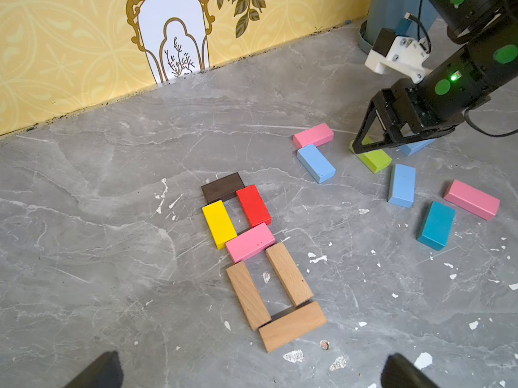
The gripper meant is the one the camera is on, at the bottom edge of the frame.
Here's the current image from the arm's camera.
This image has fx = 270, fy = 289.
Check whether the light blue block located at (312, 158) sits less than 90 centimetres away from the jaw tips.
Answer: yes
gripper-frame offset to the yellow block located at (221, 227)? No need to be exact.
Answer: 3 centimetres left / 9 centimetres down / 25 centimetres forward
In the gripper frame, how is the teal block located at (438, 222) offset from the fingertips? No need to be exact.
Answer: 25 centimetres right / 8 centimetres down / 25 centimetres forward
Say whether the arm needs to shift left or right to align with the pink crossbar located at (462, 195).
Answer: right
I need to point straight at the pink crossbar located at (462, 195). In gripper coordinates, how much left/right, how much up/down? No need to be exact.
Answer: 30 centimetres right / 6 centimetres down
